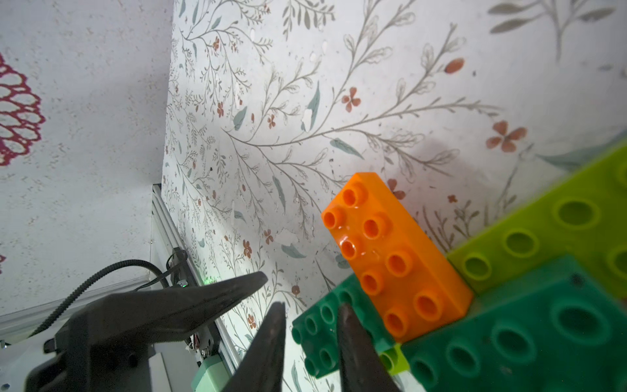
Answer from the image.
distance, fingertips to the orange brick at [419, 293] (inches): 2
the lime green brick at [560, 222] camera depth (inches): 3
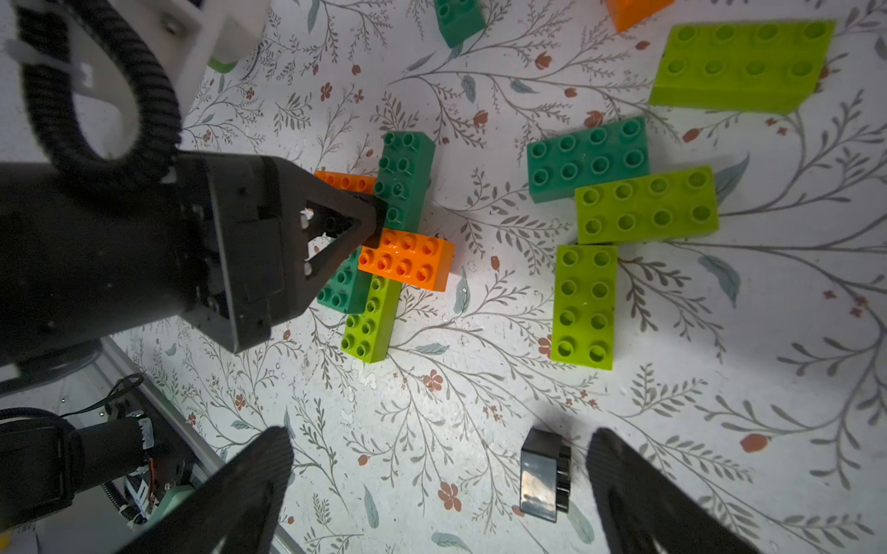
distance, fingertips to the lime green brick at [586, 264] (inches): 5
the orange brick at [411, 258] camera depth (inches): 8
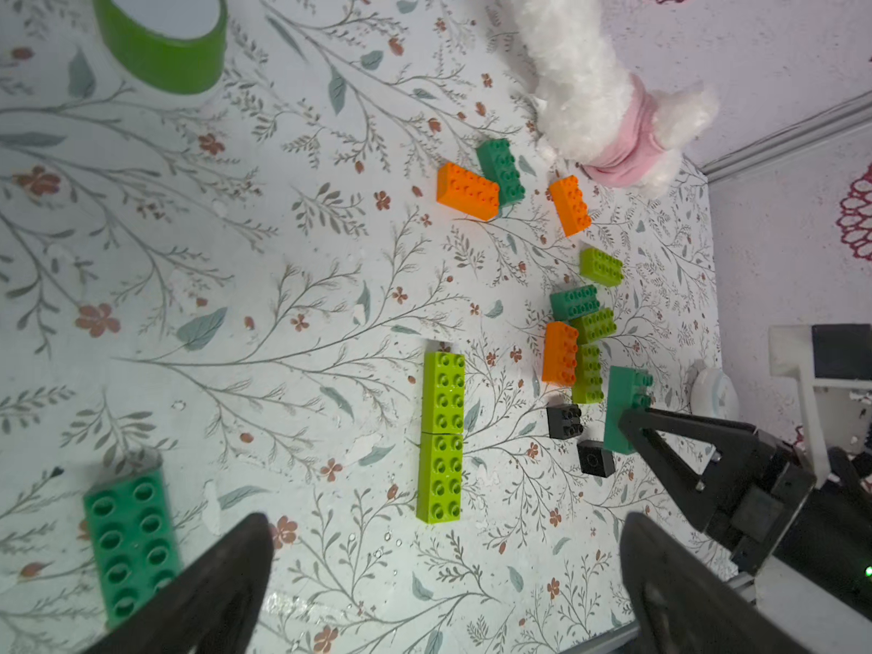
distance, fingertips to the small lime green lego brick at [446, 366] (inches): 9
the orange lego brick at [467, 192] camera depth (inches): 14
